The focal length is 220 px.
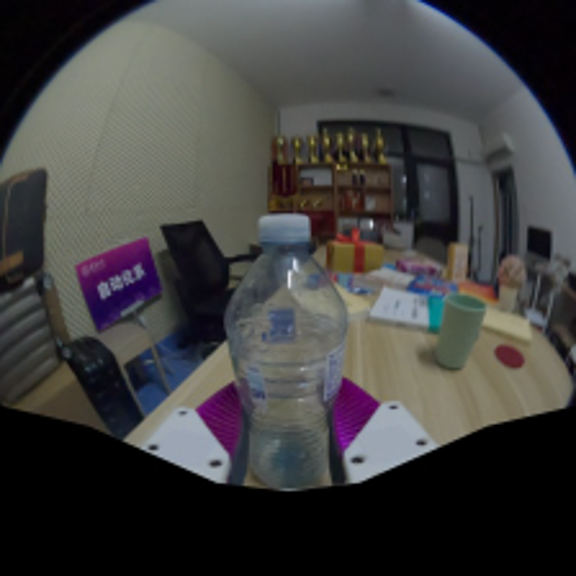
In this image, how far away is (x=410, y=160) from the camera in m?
2.794

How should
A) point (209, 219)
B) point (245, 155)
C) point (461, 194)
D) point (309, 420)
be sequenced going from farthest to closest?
point (461, 194), point (245, 155), point (209, 219), point (309, 420)

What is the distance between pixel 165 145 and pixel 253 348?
1.873 meters

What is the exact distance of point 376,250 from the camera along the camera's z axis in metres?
0.811

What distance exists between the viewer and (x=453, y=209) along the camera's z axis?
2.830 m

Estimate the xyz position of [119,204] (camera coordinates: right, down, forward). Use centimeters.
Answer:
(-107.8, -52.2, 103.7)

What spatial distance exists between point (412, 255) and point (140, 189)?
195.5 cm

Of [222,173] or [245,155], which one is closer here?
[222,173]

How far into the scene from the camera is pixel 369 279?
719 mm

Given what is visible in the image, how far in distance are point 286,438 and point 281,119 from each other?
4.134 metres

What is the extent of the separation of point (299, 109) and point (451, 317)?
401.7 cm

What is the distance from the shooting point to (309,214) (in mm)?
3268

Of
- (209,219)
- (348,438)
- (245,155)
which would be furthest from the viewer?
(245,155)

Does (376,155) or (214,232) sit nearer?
(214,232)

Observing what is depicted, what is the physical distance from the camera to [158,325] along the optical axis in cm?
151.7

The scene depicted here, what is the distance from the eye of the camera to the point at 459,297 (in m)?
0.301

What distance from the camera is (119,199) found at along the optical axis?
1.028 metres

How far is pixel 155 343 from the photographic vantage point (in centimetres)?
149.0

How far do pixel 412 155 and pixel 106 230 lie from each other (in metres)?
3.992

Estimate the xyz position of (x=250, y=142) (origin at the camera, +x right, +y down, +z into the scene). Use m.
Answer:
(-0.504, -1.874, 2.457)

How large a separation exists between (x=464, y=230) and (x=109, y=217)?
4.530 metres

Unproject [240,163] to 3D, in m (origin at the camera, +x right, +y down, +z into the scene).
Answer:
(-0.586, -1.476, 2.354)
